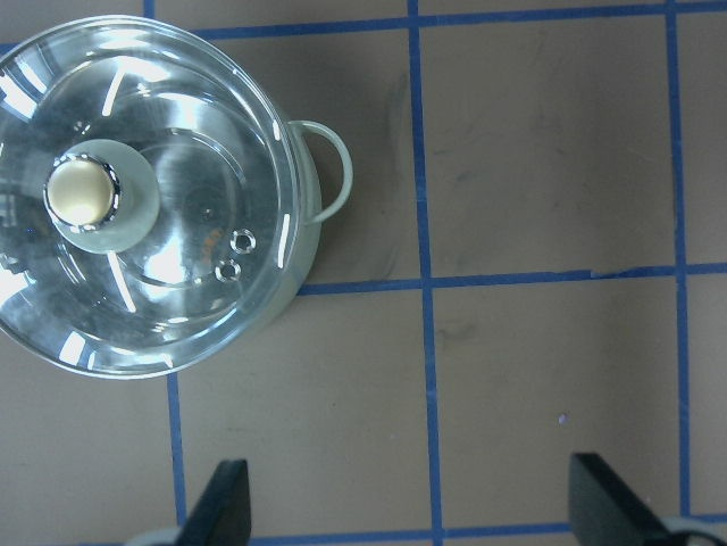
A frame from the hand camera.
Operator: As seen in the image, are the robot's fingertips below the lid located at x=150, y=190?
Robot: Yes
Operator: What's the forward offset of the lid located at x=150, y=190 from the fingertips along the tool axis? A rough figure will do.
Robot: ~18 cm
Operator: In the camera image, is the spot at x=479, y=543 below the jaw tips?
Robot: Yes
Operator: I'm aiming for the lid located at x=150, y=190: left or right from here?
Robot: Left
